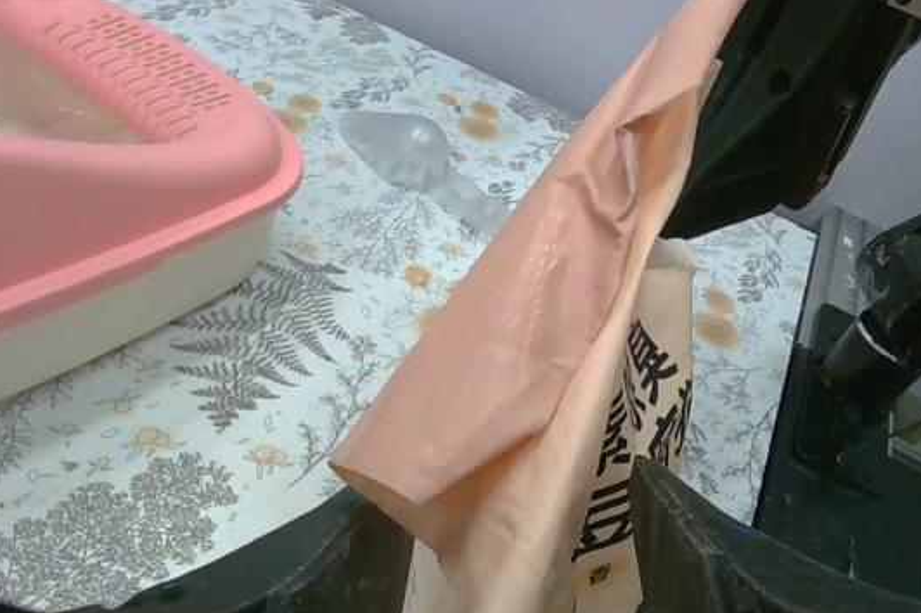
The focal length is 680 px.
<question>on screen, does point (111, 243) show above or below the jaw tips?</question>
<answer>above</answer>
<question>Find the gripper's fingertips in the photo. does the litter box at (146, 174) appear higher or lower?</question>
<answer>higher</answer>
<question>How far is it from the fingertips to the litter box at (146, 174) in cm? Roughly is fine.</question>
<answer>28</answer>
